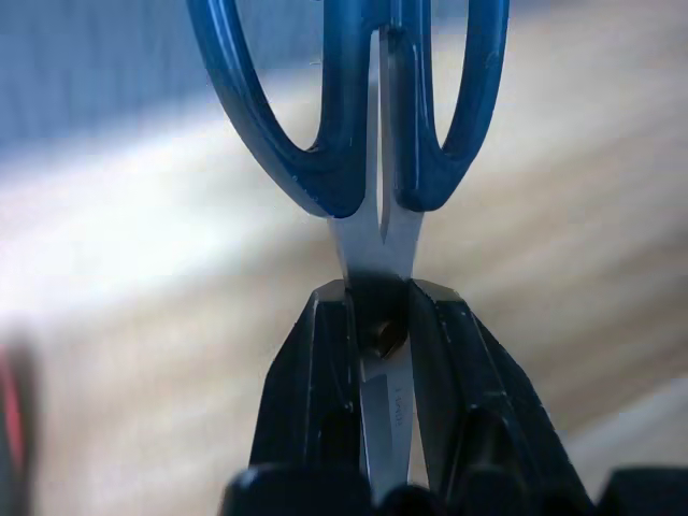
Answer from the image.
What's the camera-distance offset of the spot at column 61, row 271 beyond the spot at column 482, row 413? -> Roughly 5.9 in.
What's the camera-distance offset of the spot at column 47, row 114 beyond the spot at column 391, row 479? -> Roughly 3.9 in.
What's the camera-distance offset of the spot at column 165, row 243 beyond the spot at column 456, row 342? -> Roughly 5.8 in.
